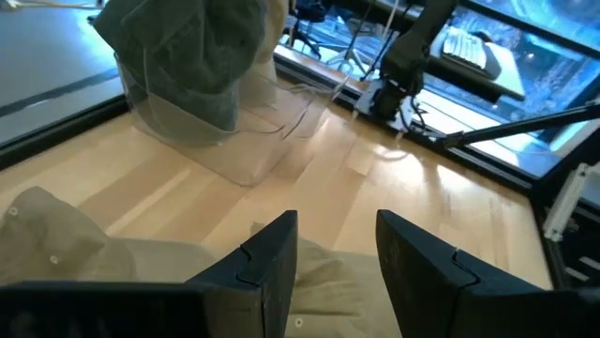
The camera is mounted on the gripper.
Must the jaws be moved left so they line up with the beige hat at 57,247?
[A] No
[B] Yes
[B] Yes
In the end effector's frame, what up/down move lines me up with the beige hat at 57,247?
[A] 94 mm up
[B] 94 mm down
[B] 94 mm down
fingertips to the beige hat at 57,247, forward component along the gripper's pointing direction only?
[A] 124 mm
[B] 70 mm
[A] 124 mm
